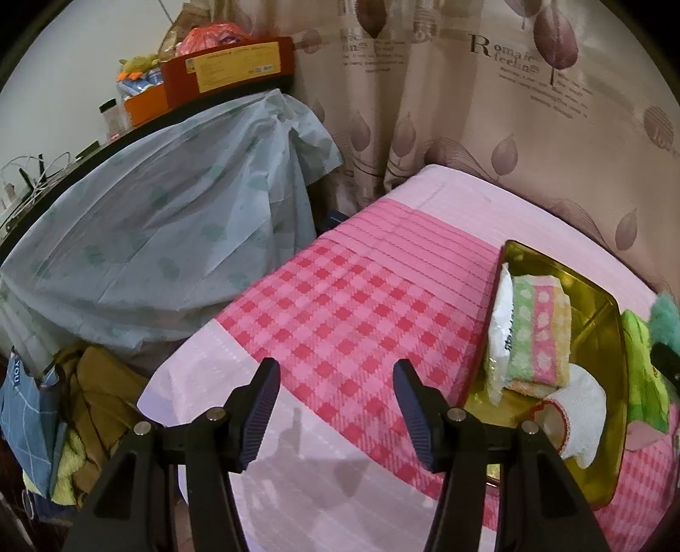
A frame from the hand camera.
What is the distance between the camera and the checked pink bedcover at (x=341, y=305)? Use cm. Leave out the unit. 25
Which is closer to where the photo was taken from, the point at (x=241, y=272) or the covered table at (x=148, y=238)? covered table at (x=148, y=238)
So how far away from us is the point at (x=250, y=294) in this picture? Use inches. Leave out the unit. 10
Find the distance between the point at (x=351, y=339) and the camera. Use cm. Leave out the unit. 23
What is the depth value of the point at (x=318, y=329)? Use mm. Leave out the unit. 234
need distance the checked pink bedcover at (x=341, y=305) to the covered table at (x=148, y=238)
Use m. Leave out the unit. 0.53
